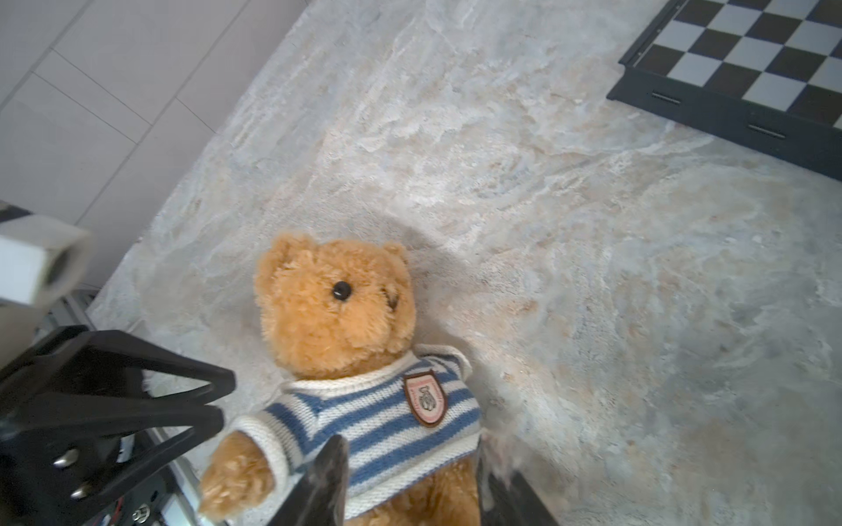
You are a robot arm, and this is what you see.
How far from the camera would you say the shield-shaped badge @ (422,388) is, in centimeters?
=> Roughly 20.6 cm
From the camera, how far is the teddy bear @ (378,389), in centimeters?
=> Roughly 19.5 cm
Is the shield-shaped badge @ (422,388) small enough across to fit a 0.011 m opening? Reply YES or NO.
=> NO
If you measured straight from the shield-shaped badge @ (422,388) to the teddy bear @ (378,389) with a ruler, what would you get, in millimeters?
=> Roughly 31 mm
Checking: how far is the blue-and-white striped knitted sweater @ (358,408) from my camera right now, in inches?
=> Roughly 7.3 in
